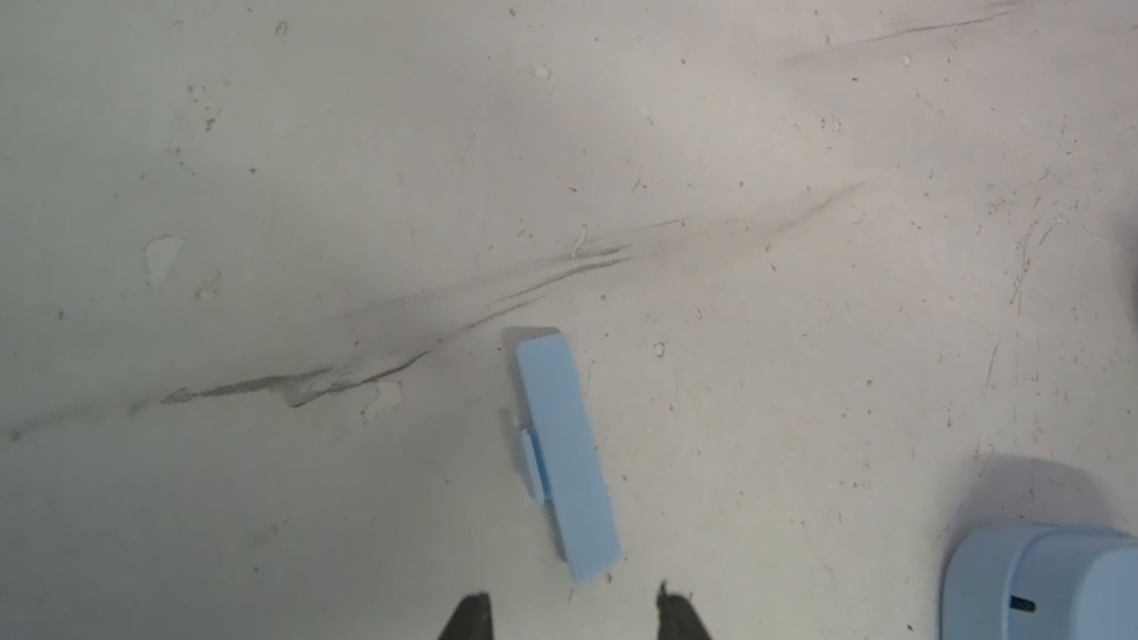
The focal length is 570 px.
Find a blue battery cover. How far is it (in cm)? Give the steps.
Position in the image: (565, 449)
Endpoints: (527, 467), (595, 450)
Span in the image = √((595 − 527)² + (467 − 450)²) = 70 px
True span ≈ 1.8 cm
Distance = focal length × true span ÷ span in the image = 570 × 1.8 ÷ 70 = 14.7 cm
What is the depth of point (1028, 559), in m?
0.170
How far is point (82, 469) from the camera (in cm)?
11.5
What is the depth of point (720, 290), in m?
0.177
